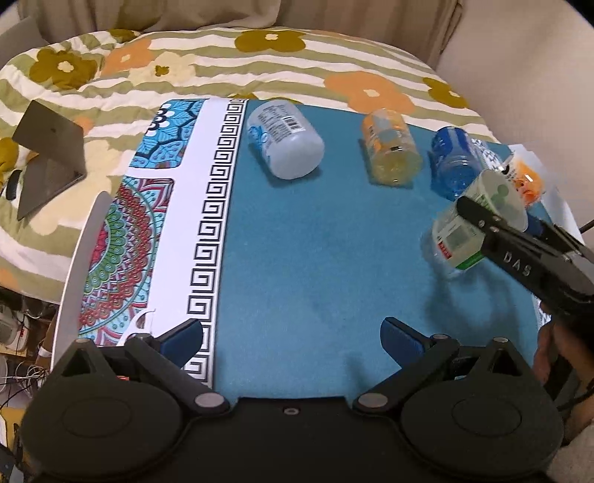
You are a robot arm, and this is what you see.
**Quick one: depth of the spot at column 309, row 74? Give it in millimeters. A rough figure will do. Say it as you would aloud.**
Seven hundred sixteen millimetres

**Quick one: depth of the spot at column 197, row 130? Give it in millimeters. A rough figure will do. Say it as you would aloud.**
Three hundred eight millimetres

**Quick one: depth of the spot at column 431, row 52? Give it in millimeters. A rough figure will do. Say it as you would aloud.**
One thousand two millimetres

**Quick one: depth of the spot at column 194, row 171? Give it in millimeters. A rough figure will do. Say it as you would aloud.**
Two hundred seventy-nine millimetres

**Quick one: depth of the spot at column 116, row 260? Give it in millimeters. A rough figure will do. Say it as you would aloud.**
Two hundred nineteen millimetres

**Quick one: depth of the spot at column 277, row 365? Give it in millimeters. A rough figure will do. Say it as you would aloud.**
Two hundred seven millimetres

